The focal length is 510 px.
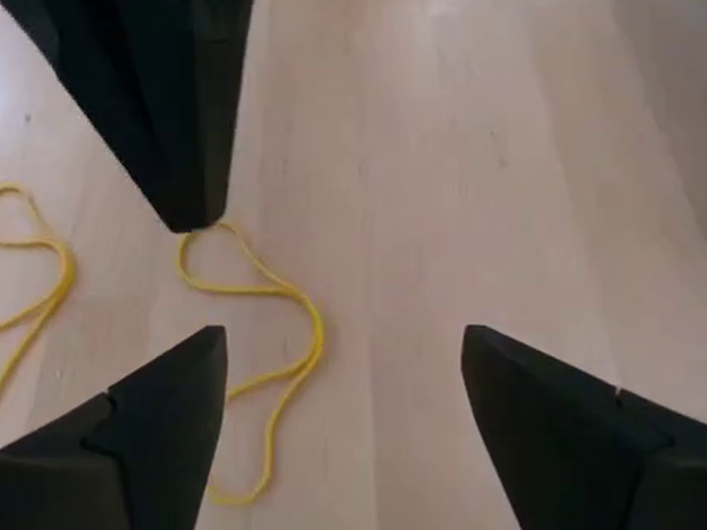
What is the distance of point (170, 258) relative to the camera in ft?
0.757

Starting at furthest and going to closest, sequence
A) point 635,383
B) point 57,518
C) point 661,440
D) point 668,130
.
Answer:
point 668,130
point 635,383
point 661,440
point 57,518

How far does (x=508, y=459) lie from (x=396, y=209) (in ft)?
0.517

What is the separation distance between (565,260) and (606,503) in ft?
0.552

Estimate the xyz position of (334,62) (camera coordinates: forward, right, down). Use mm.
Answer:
(281, -11, -111)

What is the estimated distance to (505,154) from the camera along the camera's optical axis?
0.249 m

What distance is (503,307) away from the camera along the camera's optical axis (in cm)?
21.5

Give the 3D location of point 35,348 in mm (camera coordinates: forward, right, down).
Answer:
(213, -140, 37)

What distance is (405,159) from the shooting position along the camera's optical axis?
25.0cm

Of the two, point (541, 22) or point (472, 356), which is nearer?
point (472, 356)

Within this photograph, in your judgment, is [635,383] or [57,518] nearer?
[57,518]

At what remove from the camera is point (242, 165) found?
253 millimetres

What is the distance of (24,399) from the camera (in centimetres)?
20.4

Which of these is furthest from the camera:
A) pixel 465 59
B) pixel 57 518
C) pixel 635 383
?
pixel 465 59

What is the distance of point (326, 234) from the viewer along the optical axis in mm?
233

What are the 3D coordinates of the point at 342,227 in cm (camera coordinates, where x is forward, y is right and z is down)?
(23.5, -0.6, -1.7)

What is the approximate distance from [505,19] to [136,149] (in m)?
0.260

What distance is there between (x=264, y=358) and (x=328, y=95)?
143 mm

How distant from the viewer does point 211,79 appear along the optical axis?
8.5cm

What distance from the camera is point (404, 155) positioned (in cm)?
25.1

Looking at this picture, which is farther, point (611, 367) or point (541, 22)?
point (541, 22)

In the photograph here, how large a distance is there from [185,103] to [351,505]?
153 millimetres

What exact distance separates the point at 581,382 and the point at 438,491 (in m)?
0.119
